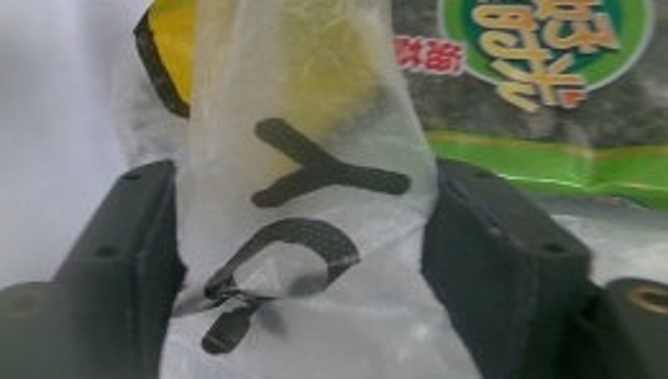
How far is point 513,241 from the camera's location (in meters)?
0.075

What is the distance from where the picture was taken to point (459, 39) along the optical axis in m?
0.150

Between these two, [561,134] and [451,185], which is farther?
[561,134]

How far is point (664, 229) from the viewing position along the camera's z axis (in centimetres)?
14.5

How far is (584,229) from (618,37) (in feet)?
0.157

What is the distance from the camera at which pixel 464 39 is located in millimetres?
149

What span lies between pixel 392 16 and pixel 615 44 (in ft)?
0.177

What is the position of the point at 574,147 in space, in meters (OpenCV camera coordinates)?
(0.054, -0.010, 0.136)

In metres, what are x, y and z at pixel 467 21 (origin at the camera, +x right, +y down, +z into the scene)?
(0.034, -0.044, 0.151)

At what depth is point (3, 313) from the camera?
0.059 meters

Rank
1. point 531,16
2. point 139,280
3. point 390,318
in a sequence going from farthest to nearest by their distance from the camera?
point 531,16
point 390,318
point 139,280

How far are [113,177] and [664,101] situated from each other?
0.147 meters

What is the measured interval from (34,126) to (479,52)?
14.2 centimetres

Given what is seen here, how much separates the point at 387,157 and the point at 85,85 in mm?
129

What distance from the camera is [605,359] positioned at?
0.067m

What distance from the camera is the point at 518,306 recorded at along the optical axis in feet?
0.240

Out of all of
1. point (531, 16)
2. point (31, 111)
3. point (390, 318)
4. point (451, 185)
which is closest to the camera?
point (451, 185)

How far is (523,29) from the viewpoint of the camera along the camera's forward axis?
150 mm

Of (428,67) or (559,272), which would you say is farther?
(428,67)

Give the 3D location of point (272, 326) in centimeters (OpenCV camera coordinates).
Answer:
(-1.6, 3.5, 14.4)

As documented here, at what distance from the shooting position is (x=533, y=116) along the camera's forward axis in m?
0.140

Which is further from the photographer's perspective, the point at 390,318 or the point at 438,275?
the point at 390,318
